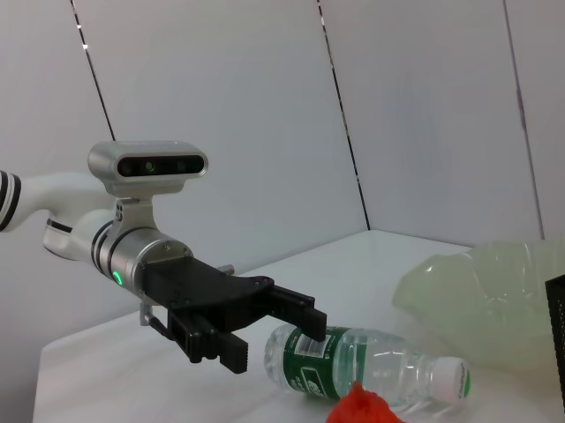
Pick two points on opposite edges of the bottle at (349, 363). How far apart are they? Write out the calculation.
True size: about 17.7 cm
Edges: (265, 349), (469, 383)
Apparent size = sqrt((469 - 265)^2 + (383 - 349)^2) = 207 px
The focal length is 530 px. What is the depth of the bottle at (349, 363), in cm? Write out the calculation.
Depth = focal length * true size / apparent size = 530 * 17.7 / 207 = 45.3 cm
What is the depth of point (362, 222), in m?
1.02
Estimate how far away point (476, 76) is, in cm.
68.0
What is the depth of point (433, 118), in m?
0.78
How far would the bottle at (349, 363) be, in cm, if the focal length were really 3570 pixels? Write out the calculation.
Depth = focal length * true size / apparent size = 3570 * 17.7 / 207 = 305.3 cm
